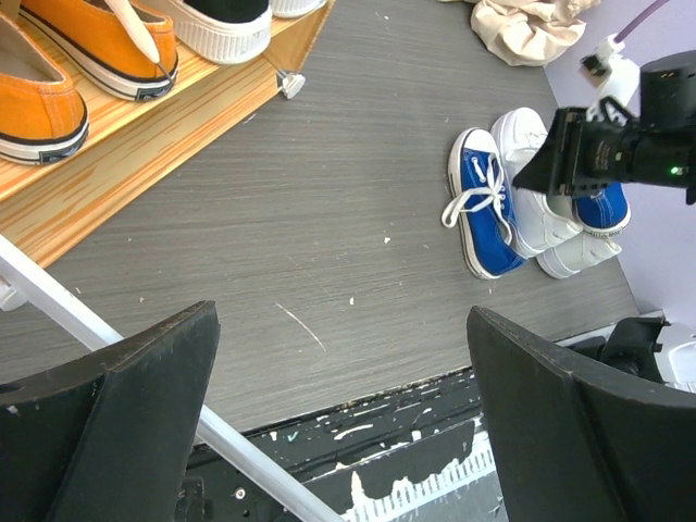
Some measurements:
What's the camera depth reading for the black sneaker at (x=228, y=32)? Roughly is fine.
approx. 343mm
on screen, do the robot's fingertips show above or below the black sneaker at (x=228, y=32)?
below
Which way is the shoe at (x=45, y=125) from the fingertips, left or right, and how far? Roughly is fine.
left: 184mm
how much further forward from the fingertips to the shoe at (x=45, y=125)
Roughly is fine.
approx. 144mm
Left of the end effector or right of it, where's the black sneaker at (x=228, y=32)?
left
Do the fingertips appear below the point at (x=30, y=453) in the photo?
no
